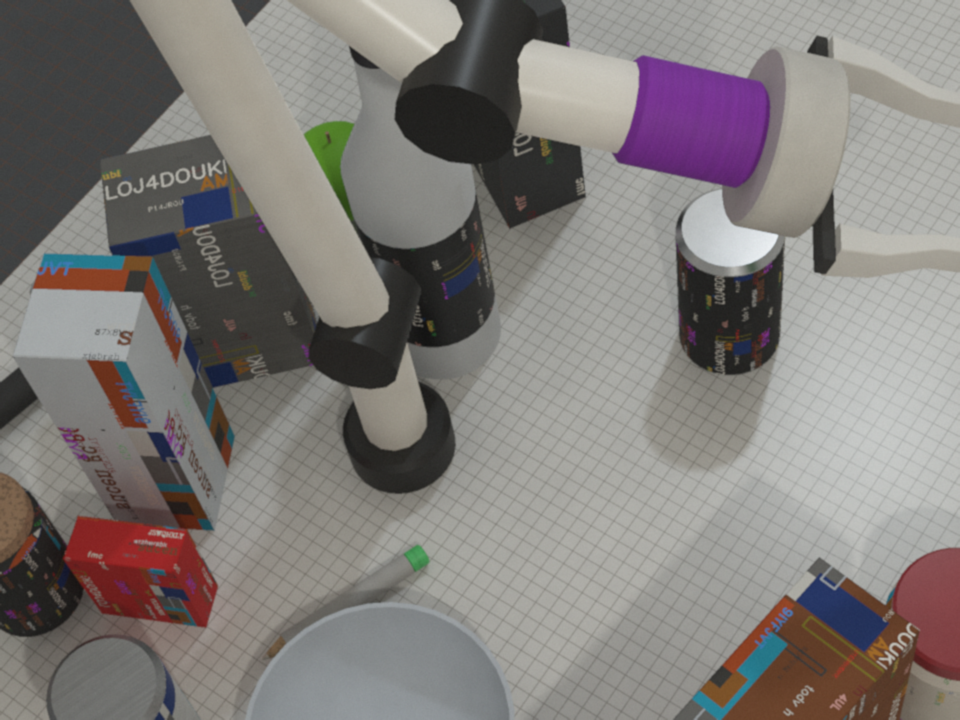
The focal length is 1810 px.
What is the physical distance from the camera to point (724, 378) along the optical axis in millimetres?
1178

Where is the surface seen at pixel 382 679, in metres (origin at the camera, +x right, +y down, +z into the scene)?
(-0.058, 0.191, 1.083)

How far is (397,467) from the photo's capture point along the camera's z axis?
3.711 feet

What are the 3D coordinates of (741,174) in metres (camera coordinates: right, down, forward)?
(0.114, -0.081, 0.789)

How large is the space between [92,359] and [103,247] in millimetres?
319

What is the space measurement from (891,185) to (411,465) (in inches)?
15.41

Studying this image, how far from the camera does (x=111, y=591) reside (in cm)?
110.1

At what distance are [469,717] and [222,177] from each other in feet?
1.161

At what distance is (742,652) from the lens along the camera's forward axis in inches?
33.37

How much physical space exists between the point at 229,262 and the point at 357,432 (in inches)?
5.33

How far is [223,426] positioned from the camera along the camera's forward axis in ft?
3.836

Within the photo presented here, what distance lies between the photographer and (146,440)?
1064 millimetres

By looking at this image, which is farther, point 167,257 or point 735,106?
point 167,257

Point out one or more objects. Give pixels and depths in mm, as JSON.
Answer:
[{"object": "marker", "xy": [359, 593], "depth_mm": 1110}]

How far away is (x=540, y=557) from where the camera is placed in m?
1.125

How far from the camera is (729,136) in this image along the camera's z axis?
2.550 feet

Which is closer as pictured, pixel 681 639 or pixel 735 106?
pixel 735 106
